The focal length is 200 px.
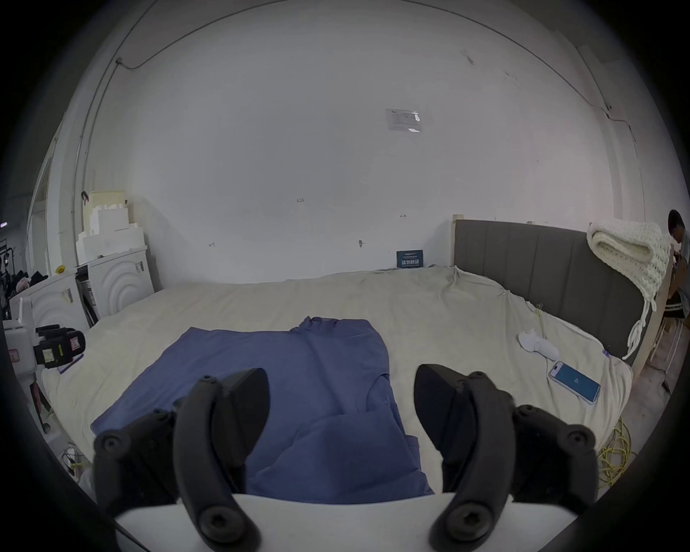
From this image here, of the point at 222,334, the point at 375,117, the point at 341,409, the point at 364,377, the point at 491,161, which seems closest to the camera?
the point at 341,409

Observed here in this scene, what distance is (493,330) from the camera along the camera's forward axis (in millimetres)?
470

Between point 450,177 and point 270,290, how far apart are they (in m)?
1.283

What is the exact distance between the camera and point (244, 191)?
1093 millimetres

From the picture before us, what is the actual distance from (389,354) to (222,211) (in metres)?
1.261

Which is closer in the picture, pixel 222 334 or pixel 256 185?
pixel 222 334

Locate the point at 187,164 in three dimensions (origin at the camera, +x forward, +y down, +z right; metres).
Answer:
(1.000, -0.783, -1.105)

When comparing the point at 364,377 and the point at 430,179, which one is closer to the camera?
the point at 364,377

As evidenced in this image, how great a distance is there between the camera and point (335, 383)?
0.372m

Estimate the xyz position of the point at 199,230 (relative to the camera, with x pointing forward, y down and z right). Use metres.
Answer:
(1.138, -0.310, -0.985)

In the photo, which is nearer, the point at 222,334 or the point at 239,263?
the point at 222,334

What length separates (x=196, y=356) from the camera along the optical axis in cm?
43.8

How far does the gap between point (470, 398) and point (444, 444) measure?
2.9 centimetres

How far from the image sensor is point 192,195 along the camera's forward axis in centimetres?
106.7

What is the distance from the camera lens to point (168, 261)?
1176mm

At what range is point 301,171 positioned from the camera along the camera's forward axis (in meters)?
1.082

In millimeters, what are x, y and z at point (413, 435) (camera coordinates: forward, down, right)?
(251, 254, 108)

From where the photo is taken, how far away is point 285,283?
3.652ft

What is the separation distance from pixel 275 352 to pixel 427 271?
35.45 inches

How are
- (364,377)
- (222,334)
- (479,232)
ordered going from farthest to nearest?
(479,232) → (222,334) → (364,377)

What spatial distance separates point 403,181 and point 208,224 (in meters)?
1.279

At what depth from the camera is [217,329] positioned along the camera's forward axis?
597 mm

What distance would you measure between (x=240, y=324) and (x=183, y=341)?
0.689 ft
